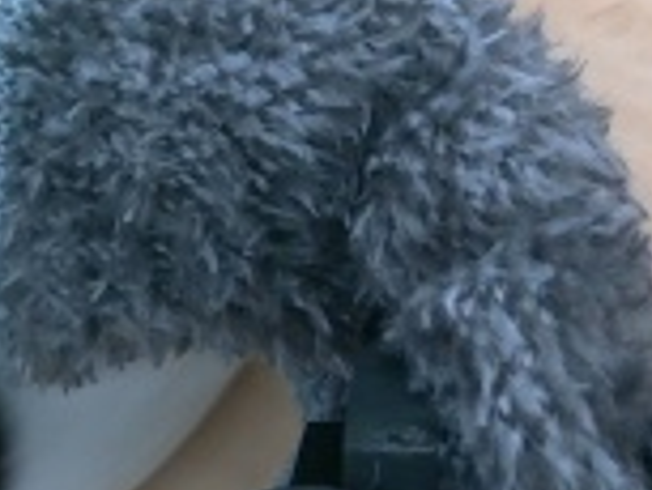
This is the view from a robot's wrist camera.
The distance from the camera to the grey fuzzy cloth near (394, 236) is 87 mm.
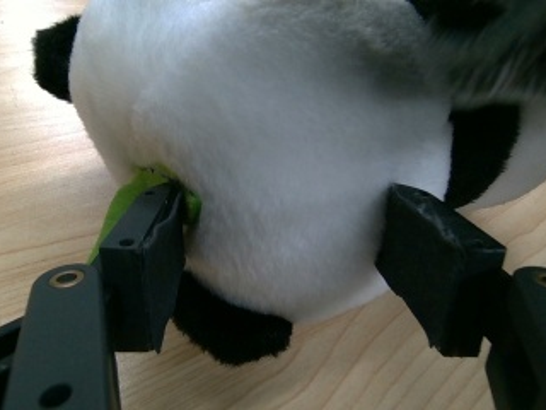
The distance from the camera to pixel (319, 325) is 158 mm.
